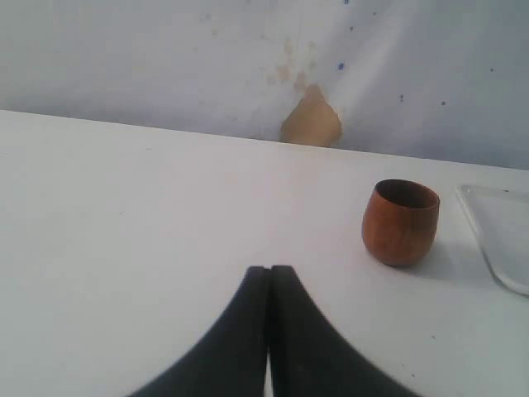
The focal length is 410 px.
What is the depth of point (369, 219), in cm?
36.3
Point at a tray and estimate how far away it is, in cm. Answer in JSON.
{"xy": [496, 240], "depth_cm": 42.3}
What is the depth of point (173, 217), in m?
0.416
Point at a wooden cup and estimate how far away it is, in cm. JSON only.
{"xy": [401, 222], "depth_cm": 33.5}
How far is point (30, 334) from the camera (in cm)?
27.7
